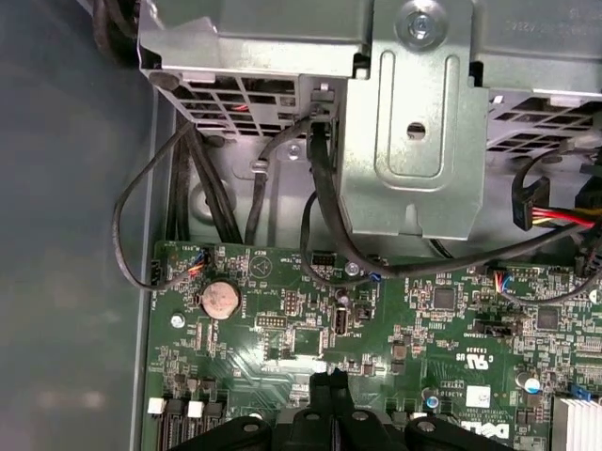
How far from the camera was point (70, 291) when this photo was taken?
139mm

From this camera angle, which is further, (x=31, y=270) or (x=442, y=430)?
(x=31, y=270)

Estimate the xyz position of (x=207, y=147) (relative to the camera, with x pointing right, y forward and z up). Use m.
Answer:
(-0.056, 0.225, 0.050)

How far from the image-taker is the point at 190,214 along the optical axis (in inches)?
8.82

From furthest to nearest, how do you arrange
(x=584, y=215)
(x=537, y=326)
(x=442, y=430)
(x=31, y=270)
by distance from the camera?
(x=537, y=326), (x=584, y=215), (x=31, y=270), (x=442, y=430)

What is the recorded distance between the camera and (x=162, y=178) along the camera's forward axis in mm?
212

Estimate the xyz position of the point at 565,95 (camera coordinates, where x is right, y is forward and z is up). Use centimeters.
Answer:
(9.3, 12.9, 4.8)

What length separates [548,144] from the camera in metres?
0.189

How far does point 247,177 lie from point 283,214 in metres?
0.032

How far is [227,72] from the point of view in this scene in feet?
0.427

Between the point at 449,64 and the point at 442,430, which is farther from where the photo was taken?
the point at 449,64

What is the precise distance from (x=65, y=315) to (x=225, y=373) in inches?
3.73

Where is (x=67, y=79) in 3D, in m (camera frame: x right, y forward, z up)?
(-0.081, 0.129, 0.053)

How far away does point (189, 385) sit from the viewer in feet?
0.667

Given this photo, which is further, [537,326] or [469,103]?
[537,326]

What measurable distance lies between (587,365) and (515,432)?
0.054 meters

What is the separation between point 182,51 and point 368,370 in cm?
17.7

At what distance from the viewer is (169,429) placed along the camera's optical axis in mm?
203

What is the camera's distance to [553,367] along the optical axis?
204mm

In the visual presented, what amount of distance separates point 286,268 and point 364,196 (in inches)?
3.64

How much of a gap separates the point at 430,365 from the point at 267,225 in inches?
4.76

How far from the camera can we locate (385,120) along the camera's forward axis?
0.409 ft

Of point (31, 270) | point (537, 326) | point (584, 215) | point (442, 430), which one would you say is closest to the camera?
point (442, 430)
